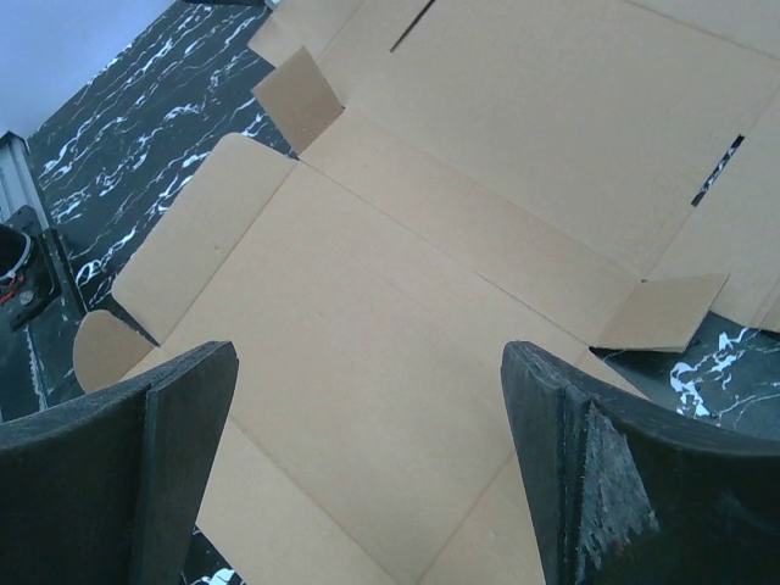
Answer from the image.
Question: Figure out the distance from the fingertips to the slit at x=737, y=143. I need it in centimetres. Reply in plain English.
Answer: From the fingertips, the distance to the slit at x=737, y=143 comes to 31.1 centimeters.

